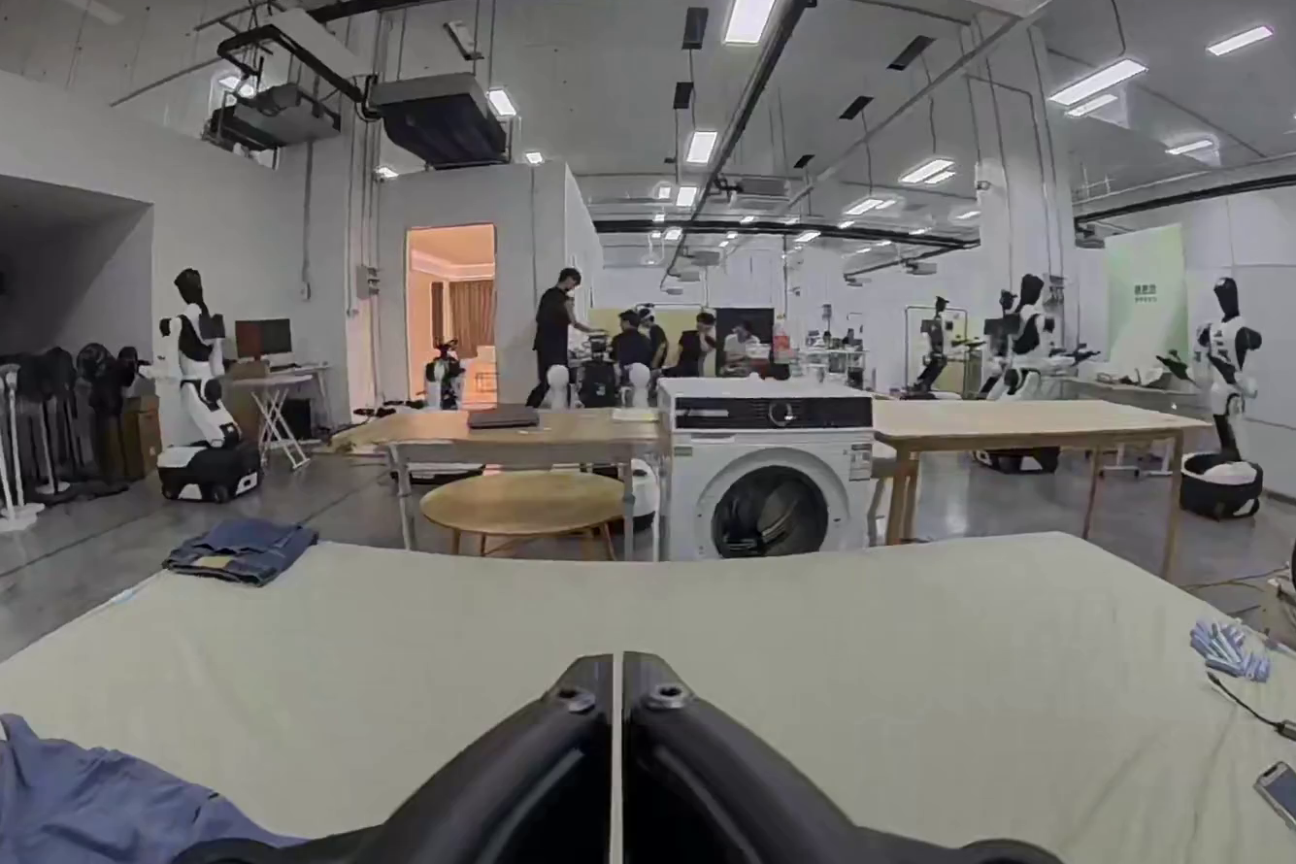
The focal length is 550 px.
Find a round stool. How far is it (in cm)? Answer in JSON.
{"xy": [512, 509], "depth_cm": 183.3}
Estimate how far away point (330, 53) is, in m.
3.437
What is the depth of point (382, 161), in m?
5.995
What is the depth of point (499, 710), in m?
0.581
